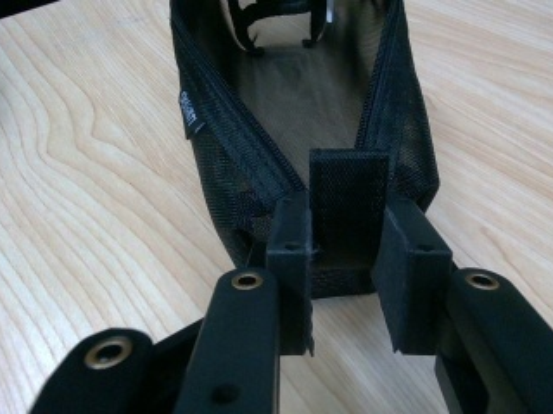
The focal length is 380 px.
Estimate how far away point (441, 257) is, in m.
0.074
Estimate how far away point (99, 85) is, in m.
0.249
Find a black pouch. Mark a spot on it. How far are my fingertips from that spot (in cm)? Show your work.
Where the fingertips would meet: pixel (334, 228), depth ≈ 11.2 cm
Black pouch: pixel (305, 109), depth ≈ 22.5 cm
Ahead = object depth − fingertip depth = 22.5 − 11.2 = 11.3 cm
Right of the fingertips ≈ -0.9 cm
Down from the fingertips ≈ -6.5 cm
Straight-line distance = √(ahead² + right² + down²) = √(11.3² + (-0.9)² + (-6.5)²) = 13.1 cm
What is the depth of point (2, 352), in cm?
14.2
